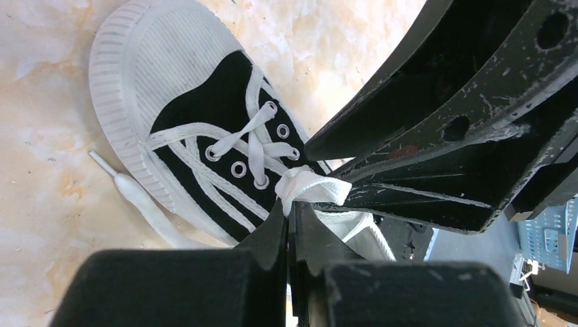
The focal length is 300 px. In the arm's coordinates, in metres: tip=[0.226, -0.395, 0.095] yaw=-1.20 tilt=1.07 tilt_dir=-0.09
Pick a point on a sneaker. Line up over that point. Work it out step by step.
Sneaker: pixel (205, 134)
Where the gripper would land: (293, 201)
Offset right in the image ≈ -0.034 m
Offset up in the image ≈ 0.035 m
Image right, in the arm's axes = (cos(yaw), sin(yaw)) = (cos(-1.20), sin(-1.20)) = (0.362, -0.932)
Image up, in the arm's axes = (-sin(yaw), cos(yaw)) = (0.932, 0.362)
Move = offset right × image right + offset up × image up = -0.034 × (0.362, -0.932) + 0.035 × (0.932, 0.362) = (0.020, 0.044) m
Target = tip + move = (0.226, -0.395) + (0.020, 0.044) = (0.246, -0.351) m
Distance to move = √(0.020² + 0.044²) = 0.048 m
Lined up before moving (within 0.02 m)? 0.048 ≥ 0.02, so no
